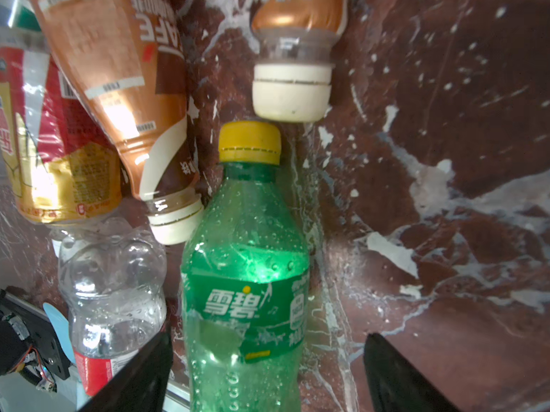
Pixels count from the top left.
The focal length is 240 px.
from the fingertips, is the yellow cap under 4 cm away
a. Yes b. No
Answer: b.
Does the direction the gripper faces take it within 4 cm of the green bottle?
a. Yes b. No
Answer: a.
